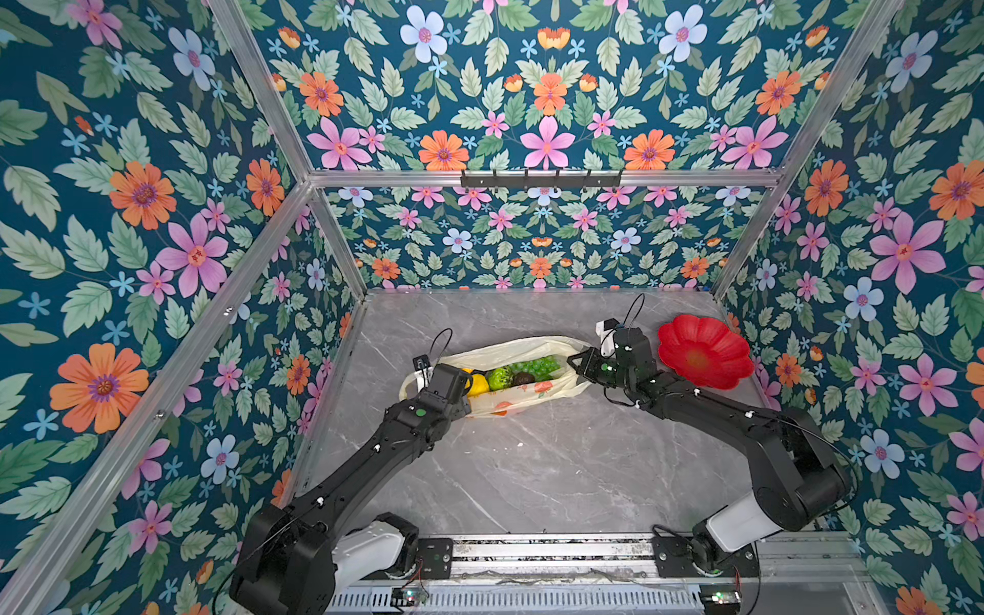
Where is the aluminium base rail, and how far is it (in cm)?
(607, 575), 73.7 cm
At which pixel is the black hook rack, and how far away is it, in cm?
(526, 181), 93.5 cm
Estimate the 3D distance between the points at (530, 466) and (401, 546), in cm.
33.0
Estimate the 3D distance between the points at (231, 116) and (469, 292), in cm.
71.0
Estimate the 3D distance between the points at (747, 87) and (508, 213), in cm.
61.5
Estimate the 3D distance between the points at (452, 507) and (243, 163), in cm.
84.1
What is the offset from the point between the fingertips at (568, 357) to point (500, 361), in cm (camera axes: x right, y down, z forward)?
-16.3, 0.8, 0.3
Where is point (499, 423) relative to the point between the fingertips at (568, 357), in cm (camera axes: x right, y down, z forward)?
-16.8, 17.0, 5.2
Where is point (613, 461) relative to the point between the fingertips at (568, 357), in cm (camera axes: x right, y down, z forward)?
10.4, 24.3, -1.1
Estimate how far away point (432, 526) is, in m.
0.80
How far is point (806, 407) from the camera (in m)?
0.91
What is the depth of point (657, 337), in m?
1.07
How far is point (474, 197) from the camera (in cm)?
100.8
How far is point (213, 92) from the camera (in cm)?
68.9
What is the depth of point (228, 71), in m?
0.72
